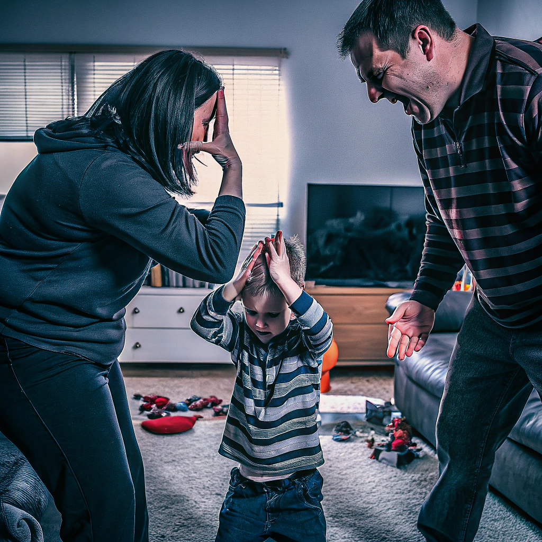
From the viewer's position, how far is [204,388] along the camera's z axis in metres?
3.16

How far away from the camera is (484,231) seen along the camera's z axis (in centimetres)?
106

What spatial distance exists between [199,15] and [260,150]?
1.10 metres

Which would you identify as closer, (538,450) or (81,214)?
(81,214)

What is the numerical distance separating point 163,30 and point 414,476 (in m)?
3.44

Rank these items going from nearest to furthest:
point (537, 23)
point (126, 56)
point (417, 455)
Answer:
1. point (417, 455)
2. point (537, 23)
3. point (126, 56)

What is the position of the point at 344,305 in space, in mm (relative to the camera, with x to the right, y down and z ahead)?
(498, 230, 3430)

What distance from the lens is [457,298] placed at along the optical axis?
2590 millimetres

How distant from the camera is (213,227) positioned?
1.02 m

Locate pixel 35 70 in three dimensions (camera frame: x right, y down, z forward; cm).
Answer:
(-176, -150, 379)

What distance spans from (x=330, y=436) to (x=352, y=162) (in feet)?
7.30

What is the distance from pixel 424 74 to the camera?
997mm

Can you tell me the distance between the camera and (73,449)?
3.09 feet

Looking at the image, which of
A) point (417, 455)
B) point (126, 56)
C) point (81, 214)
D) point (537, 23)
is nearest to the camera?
point (81, 214)

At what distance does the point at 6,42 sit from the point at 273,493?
12.8 feet

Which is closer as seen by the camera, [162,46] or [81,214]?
[81,214]

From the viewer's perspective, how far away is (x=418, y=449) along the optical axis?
223cm

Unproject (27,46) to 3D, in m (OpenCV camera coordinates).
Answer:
(-1.79, -1.65, 3.73)

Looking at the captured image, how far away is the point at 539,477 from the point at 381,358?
6.39 ft

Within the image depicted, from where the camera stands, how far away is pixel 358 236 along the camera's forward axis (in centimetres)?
364

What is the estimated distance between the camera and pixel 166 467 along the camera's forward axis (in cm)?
209

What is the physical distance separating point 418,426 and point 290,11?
10.0 feet

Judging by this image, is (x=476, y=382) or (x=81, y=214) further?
(x=476, y=382)
